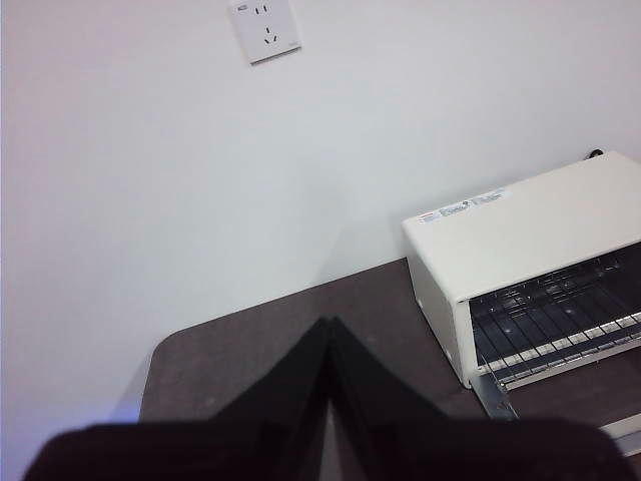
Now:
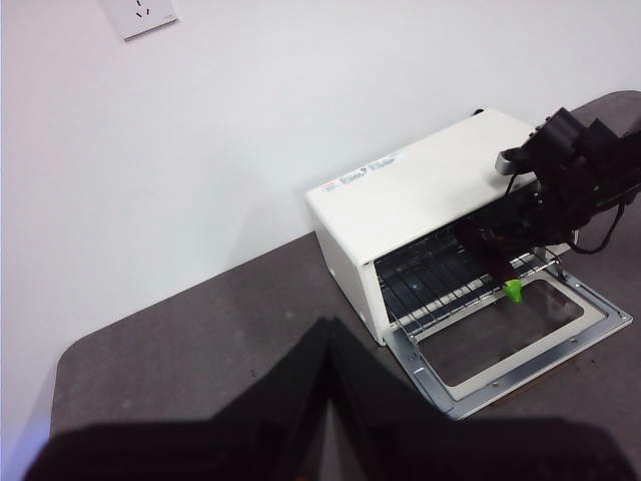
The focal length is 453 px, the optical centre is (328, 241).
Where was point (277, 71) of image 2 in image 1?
[388, 99]
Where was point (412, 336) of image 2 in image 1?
[502, 384]
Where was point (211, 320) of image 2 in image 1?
[295, 333]
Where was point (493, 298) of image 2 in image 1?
[598, 356]
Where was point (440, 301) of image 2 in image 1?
[536, 350]
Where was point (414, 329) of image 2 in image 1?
[504, 376]
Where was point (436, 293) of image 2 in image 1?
[532, 341]
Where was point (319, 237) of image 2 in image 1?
[411, 266]
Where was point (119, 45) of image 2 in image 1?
[246, 68]
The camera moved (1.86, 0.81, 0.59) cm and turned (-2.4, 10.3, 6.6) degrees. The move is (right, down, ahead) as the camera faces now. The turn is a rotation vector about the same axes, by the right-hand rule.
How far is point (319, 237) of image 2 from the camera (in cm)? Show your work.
Same point in image 1: (411, 266)
Lens distortion: small
Without the rotation = (411, 266) rotated by (2.4, -10.3, -6.6) degrees = (330, 242)
Parallax in x = 330 - 319 = 11 px
Pixels from centre = 330 - 328 = 2 px
Depth = (focal length · move right - pixels from centre · move ahead) / parallax = (453 · 1.86 - 2 · 0.59) / 11 = (842.58 - 1.18) / 11 = 841.4 / 11 = 76.5 cm
